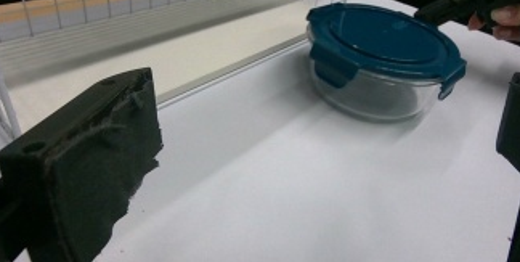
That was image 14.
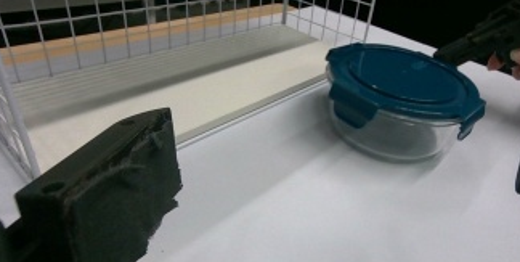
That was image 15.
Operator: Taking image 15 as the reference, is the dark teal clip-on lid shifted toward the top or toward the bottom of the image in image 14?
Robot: toward the top
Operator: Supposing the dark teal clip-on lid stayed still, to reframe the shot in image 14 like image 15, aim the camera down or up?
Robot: up
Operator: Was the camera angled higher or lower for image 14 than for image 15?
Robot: lower
